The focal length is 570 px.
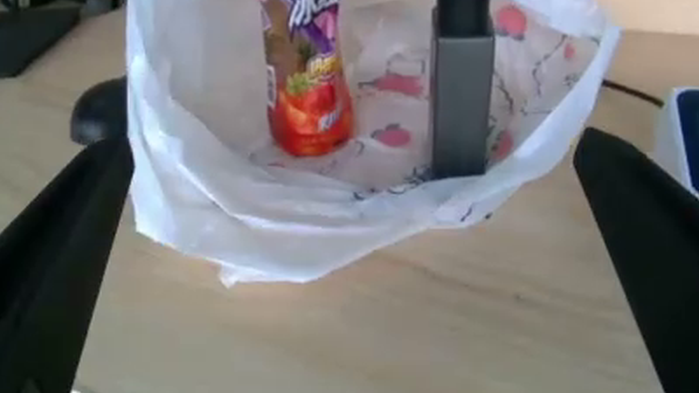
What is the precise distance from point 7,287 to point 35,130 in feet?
1.56

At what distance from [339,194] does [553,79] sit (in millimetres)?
170

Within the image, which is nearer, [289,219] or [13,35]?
[289,219]

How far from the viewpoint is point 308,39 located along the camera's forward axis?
368 millimetres

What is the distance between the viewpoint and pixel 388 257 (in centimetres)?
34.0

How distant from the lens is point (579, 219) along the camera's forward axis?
356 mm

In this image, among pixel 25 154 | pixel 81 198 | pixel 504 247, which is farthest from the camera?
pixel 25 154

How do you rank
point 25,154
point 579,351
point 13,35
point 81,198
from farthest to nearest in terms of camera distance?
point 13,35, point 25,154, point 579,351, point 81,198

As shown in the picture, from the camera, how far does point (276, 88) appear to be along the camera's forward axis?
1.311 feet

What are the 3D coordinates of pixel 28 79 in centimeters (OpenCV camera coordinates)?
(-33.6, -12.2, 57.0)

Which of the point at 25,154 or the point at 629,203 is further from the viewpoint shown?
the point at 25,154

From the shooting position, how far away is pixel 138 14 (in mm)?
347

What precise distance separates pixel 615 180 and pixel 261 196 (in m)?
0.26

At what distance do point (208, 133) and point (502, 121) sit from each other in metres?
0.21

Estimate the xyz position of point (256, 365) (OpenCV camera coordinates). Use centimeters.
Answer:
(-4.8, 8.6, 29.1)

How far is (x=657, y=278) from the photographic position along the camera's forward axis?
0.325ft

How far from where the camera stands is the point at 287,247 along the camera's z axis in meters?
0.32

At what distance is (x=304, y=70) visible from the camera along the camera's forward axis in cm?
38.3

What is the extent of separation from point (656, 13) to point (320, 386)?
19.13 inches

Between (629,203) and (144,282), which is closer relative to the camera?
(629,203)

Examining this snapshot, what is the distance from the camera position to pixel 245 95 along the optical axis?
0.44m

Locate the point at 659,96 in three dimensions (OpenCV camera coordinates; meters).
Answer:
(0.253, -0.082, 0.475)

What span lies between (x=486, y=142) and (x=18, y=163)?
369 millimetres
